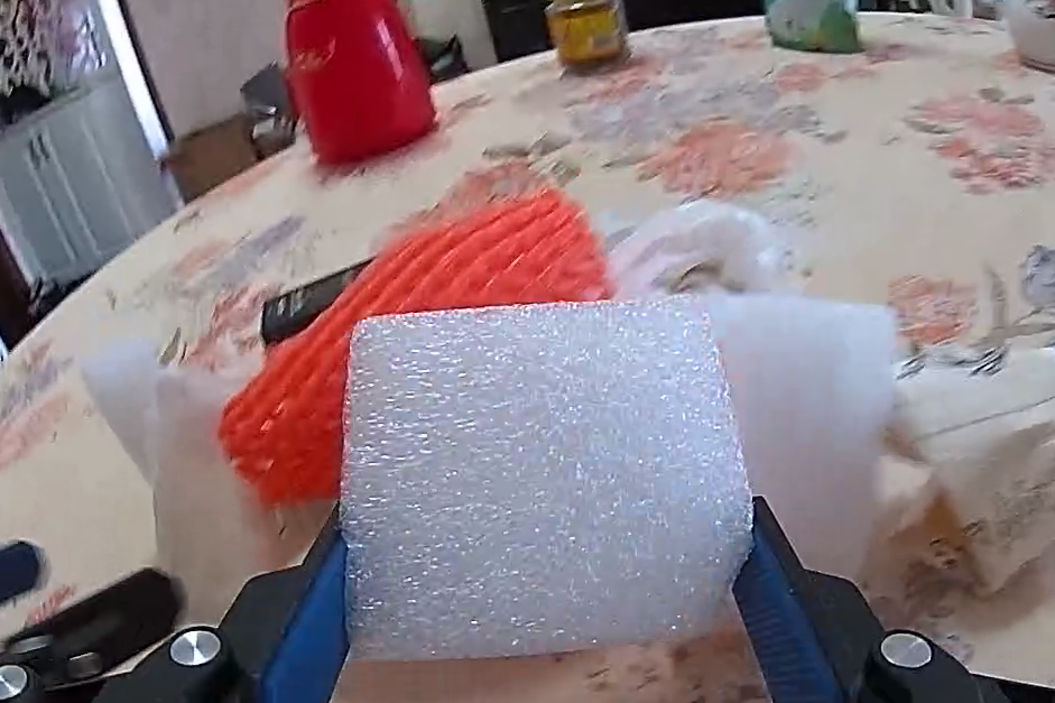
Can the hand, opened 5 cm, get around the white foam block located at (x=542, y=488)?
No

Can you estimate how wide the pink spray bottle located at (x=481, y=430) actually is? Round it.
I can't see the pink spray bottle here.

